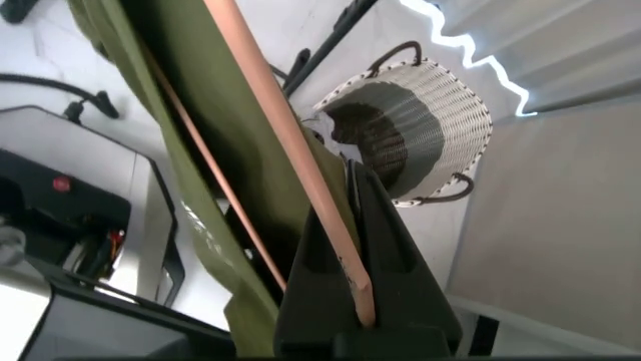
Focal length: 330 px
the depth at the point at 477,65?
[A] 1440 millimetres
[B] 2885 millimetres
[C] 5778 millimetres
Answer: [A] 1440 millimetres
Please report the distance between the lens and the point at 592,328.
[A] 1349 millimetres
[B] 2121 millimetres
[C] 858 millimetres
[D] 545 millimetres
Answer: [C] 858 millimetres
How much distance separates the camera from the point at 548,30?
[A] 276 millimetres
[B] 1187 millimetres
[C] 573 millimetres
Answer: [B] 1187 millimetres
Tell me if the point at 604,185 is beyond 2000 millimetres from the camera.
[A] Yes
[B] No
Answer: [B] No
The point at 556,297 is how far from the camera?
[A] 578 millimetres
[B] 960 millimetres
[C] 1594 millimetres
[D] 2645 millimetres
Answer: [B] 960 millimetres
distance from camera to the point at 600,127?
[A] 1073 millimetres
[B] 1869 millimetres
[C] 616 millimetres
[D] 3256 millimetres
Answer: [A] 1073 millimetres
